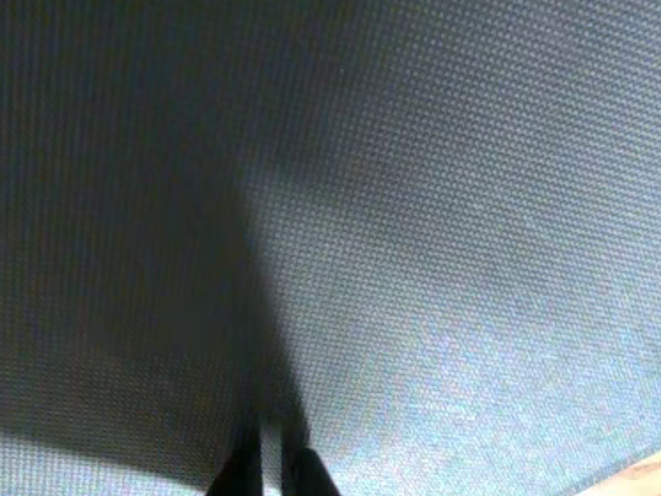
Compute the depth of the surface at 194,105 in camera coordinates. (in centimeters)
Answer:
6.8 cm.
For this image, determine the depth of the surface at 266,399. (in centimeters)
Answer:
8.8 cm.
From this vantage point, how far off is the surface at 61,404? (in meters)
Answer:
0.079 m.
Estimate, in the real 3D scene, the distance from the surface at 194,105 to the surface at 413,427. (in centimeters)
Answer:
6.4 cm.
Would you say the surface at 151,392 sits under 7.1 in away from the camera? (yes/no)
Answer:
Yes.
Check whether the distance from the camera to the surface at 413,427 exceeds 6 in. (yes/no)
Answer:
No.
